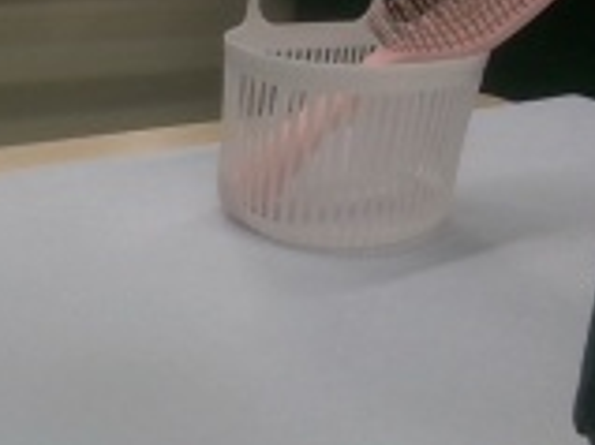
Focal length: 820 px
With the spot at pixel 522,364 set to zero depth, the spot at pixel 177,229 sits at 2.8 inches.
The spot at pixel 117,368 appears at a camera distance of 11.8 inches.
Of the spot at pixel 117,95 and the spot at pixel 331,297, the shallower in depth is the spot at pixel 331,297.
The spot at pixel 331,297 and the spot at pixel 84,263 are 4.5 inches apart.
